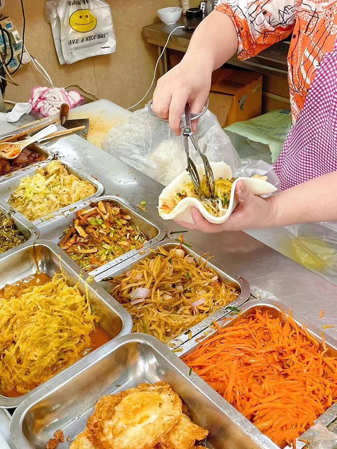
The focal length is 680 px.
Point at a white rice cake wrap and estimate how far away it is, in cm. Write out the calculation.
Position in the image: (194, 202)
Edge pixels: (158, 205), (269, 182)
Size in pixels = sqrt((269 - 158)^2 + (205 - 182)^2) = 113 px
Actual size: about 20.2 cm
Depth = focal length * actual size / size in pixels = 680 * 20.2 / 113 = 121.6 cm
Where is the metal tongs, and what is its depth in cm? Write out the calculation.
Position in the image: (191, 136)
Edge pixels: (151, 99), (211, 196)
Size in pixels = sqrt((211 - 151)^2 + (196 - 99)^2) = 114 px
Actual size: about 20.9 cm
Depth = focal length * actual size / size in pixels = 680 * 20.9 / 114 = 124.7 cm
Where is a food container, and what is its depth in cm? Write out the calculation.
Position in the image: (196, 256)
Edge pixels: (96, 276), (246, 300)
Size in pixels = sqrt((246 - 96)^2 + (300 - 276)^2) = 152 px
Actual size: about 29.7 cm
Depth = focal length * actual size / size in pixels = 680 * 29.7 / 152 = 132.9 cm
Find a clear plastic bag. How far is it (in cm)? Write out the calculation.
Position in the image: (166, 147)
Edge pixels: (101, 143), (235, 149)
Size in pixels = sqrt((235 - 101)^2 + (149 - 143)^2) = 134 px
Actual size: about 34.9 cm
Depth = focal length * actual size / size in pixels = 680 * 34.9 / 134 = 177.1 cm
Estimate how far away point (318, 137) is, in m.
1.450
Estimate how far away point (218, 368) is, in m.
1.165
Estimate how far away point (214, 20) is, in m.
1.513
